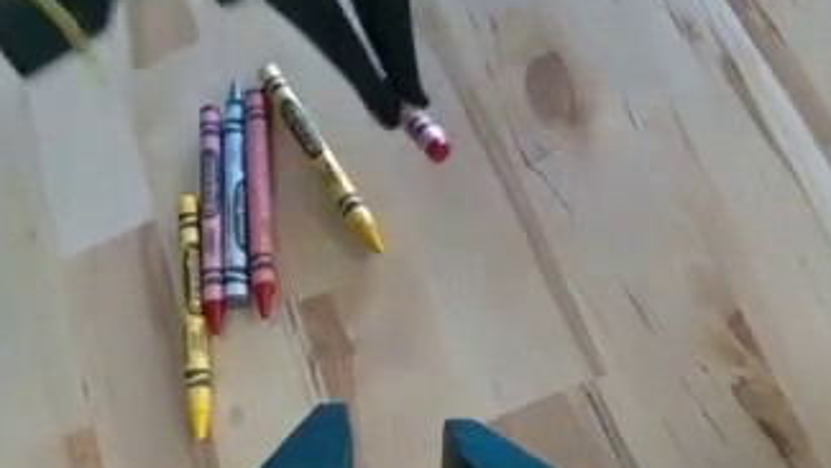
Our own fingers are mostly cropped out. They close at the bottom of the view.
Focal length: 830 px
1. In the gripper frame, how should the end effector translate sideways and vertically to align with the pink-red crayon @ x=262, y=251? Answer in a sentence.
It's 39 mm to the left and 31 mm down in the gripper's frame.
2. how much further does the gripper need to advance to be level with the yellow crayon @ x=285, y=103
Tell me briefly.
It's 227 mm.
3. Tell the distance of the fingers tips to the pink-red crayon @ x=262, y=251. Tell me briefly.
About 198 mm.
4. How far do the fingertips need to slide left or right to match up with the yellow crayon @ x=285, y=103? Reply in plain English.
31 mm to the left to line up with the yellow crayon @ x=285, y=103.
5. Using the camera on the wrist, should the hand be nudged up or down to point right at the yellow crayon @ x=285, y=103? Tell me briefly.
Up, in the image.
